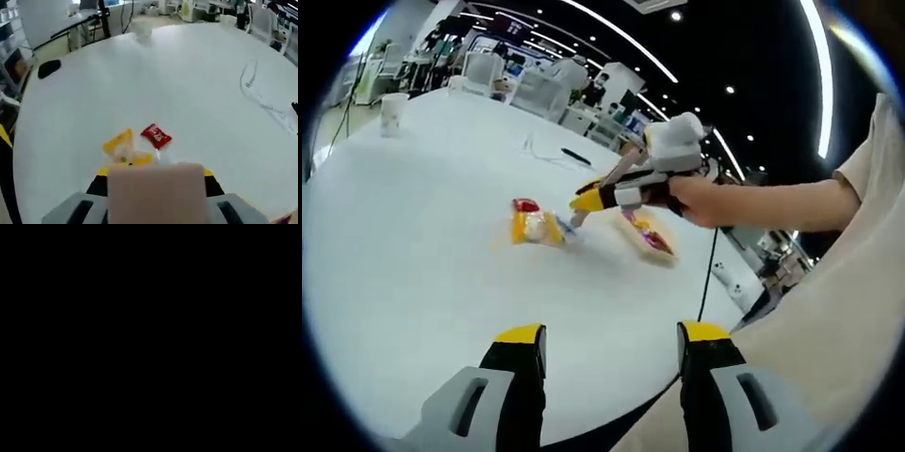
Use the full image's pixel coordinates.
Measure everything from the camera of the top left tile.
What's the camera's distance to the yellow packet at (118, 144)? From where the picture was taken, the yellow packet at (118, 144) is about 18.2cm away.
1cm wide hole, the red packet at (156, 133) pass or not
Write 1 for yes and 0 for no. 0
how far the yellow packet at (118, 144) from the red packet at (156, 133) Measured point to point, the yellow packet at (118, 144) and the red packet at (156, 133) are 5.9cm apart.
What distance separates the red packet at (156, 133) from the camera? Along the camera's viewing axis, the red packet at (156, 133) is 20.0cm out.
